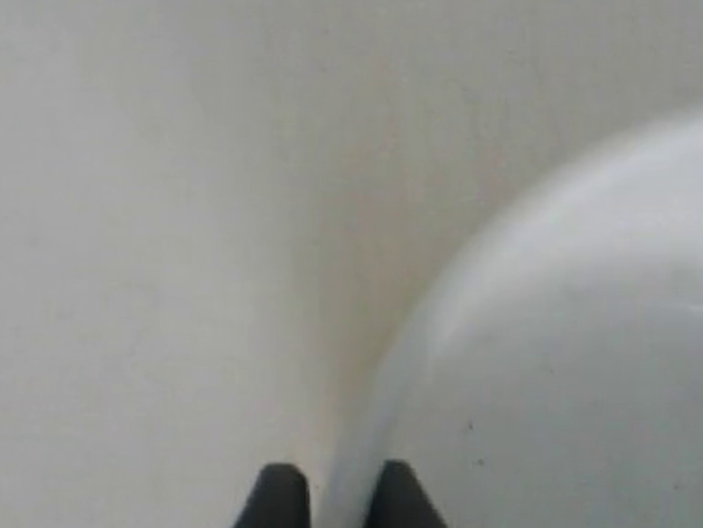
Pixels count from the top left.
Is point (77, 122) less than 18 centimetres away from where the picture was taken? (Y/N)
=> Y
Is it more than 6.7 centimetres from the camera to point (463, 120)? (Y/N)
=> Y
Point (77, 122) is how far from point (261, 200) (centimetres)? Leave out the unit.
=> 2.9
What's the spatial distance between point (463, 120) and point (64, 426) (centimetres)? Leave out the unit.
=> 7.7
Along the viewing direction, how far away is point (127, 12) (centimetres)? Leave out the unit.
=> 13.6
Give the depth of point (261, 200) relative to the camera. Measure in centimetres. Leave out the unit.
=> 14.0
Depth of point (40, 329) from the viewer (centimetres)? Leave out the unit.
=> 13.0
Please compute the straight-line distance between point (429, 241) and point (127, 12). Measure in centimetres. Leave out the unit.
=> 5.7
